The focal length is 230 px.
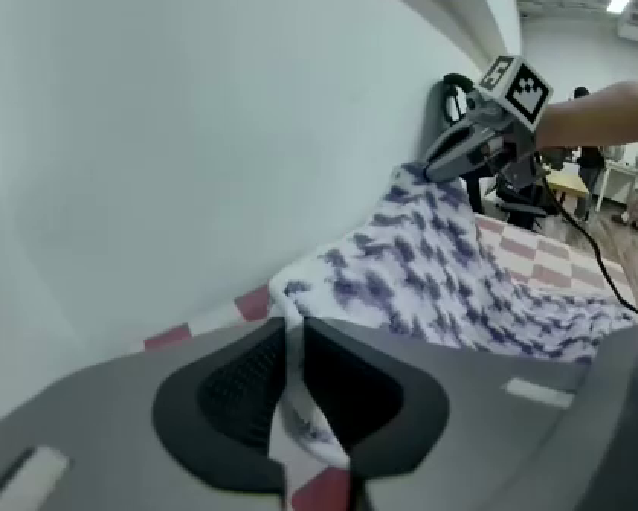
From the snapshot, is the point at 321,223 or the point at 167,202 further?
the point at 321,223

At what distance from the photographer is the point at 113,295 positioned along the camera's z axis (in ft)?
0.822

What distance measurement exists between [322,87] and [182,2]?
0.265 meters

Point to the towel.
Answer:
(444, 266)

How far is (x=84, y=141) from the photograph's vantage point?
0.509 ft

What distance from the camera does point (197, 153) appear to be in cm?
25.4

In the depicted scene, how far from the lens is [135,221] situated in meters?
0.236

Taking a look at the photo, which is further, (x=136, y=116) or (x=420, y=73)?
(x=420, y=73)

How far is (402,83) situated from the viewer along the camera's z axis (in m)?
0.496

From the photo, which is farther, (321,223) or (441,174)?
(321,223)

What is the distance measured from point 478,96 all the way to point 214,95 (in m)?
0.354

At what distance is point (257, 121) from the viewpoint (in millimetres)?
289

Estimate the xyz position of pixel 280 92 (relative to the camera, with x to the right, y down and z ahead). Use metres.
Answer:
(-0.056, -0.250, 0.291)

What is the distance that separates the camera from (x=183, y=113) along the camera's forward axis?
21.8cm

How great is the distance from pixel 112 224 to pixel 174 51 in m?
0.233

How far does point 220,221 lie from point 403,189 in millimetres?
266

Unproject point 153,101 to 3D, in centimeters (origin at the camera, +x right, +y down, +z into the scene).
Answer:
(-19.4, -17.4, 18.7)

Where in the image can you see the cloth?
(295,342)

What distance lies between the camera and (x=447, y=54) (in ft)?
2.057
